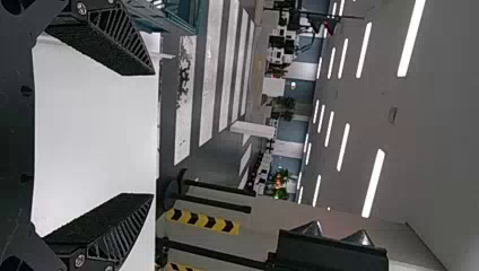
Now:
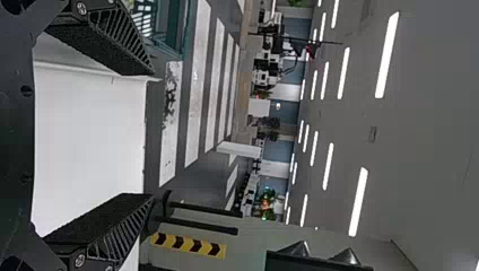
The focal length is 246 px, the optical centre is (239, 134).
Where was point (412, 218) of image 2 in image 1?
[430, 202]
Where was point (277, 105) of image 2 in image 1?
[292, 84]
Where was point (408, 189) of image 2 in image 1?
[427, 172]
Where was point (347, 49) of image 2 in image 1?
[369, 24]
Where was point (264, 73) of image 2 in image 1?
[280, 51]
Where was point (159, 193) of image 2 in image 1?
[174, 171]
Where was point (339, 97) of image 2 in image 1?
[358, 76]
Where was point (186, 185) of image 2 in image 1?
[201, 164]
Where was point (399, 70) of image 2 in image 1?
[426, 46]
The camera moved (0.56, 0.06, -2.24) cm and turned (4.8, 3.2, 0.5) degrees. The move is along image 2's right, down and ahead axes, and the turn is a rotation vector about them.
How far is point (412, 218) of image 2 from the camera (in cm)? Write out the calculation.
Match in image 1: (430, 202)
Lens distortion: small
Corrected for the turn = (430, 202) rotated by (-4.8, -3.2, -0.5) degrees = (414, 220)
Shift in x = 414 - 412 = 2 px, too small to triangulate
Depth: about 258.5 cm
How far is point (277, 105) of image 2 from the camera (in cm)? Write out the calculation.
Match in image 1: (292, 84)
Lens distortion: small
Corrected for the turn = (292, 84) rotated by (-4.8, -3.2, -0.5) degrees = (277, 105)
Shift in x = 277 - 277 = 0 px, too small to triangulate
Depth: about 1227.5 cm
